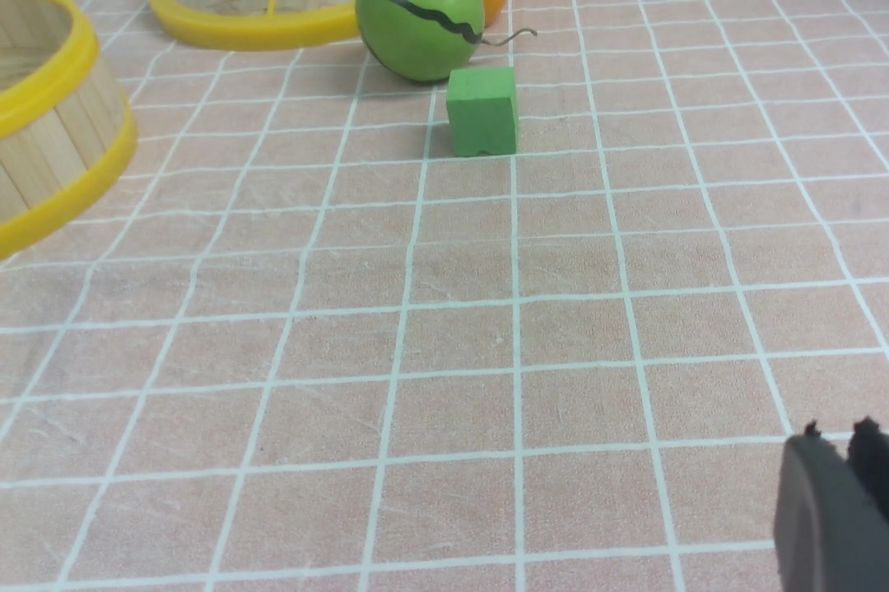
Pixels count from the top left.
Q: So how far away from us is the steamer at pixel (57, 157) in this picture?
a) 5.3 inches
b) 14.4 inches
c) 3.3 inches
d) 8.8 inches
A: b) 14.4 inches
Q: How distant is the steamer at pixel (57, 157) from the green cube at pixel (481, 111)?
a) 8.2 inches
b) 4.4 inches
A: a) 8.2 inches
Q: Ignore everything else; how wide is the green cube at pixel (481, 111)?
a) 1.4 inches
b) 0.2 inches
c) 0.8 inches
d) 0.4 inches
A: a) 1.4 inches
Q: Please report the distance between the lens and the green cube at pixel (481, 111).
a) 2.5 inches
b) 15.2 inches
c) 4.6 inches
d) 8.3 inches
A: b) 15.2 inches
